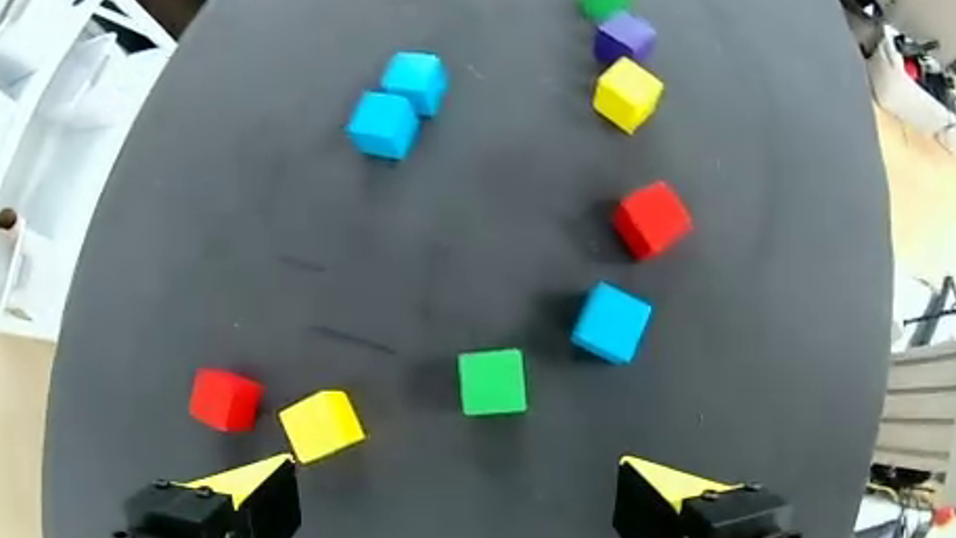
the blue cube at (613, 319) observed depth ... 8.0 inches.
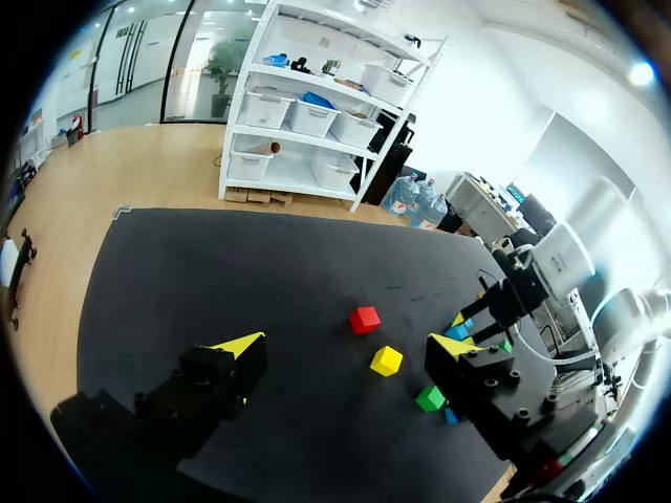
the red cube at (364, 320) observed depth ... 11.7 inches.
